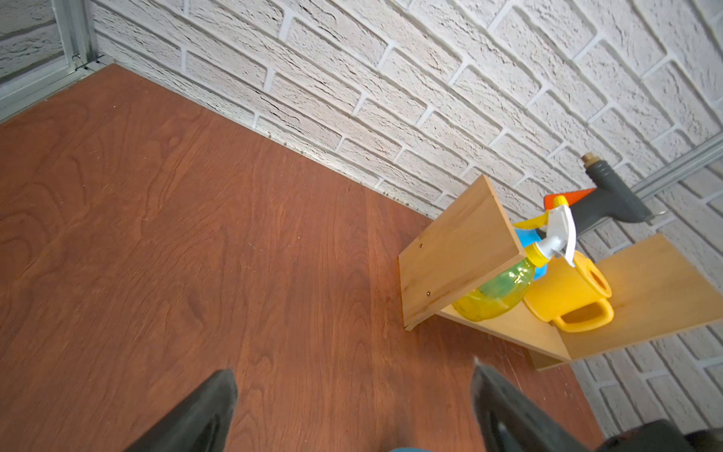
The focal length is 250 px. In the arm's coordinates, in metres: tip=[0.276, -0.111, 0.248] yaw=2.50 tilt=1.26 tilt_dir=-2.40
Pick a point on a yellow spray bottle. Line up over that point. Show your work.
Yellow spray bottle: at (498, 295)
Going straight down, the gripper lands at: (236, 441)
Gap right in the image ~ 0.286 m
Gap up in the image ~ 0.155 m
Image right, in the arm's axes = (cos(yaw), sin(yaw)) = (cos(2.50), sin(2.50)) = (-0.801, 0.598)
Image up, in the arm's axes = (-sin(yaw), cos(yaw)) = (-0.598, -0.801)
Move = gap right * image right + gap up * image up = 0.286 * (-0.801, 0.598) + 0.155 * (-0.598, -0.801) = (-0.322, 0.047) m
Goal = tip + move = (0.276, -0.111) + (-0.322, 0.047) = (-0.046, -0.064) m
Distance to move = sqrt((-0.322)**2 + 0.047**2) = 0.325 m
Lined up before the move (within 0.02 m)? 0.325 >= 0.02, so no
